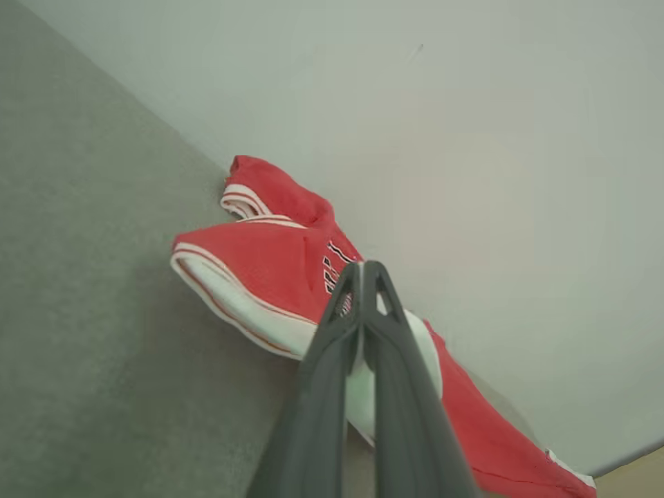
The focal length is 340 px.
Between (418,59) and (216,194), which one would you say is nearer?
(216,194)

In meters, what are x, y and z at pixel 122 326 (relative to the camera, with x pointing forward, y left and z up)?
(0.168, 0.102, -0.038)

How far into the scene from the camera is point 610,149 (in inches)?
19.76

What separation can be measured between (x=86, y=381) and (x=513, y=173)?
0.575 metres

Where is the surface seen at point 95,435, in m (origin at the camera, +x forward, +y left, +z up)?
(0.129, 0.091, -0.072)

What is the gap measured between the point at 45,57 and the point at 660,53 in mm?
739

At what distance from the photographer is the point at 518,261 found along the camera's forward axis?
1.962 feet

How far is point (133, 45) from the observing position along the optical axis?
423 mm

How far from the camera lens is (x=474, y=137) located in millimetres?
494

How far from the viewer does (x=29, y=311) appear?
0.472ft

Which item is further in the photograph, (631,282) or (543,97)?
(631,282)

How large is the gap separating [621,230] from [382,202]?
45.8cm

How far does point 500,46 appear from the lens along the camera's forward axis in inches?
17.30

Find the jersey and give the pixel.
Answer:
(260, 256)

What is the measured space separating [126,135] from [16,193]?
140 mm

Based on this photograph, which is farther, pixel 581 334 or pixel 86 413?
pixel 581 334

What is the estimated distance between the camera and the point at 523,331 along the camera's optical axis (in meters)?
0.679

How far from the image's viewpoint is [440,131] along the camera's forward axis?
0.488 metres
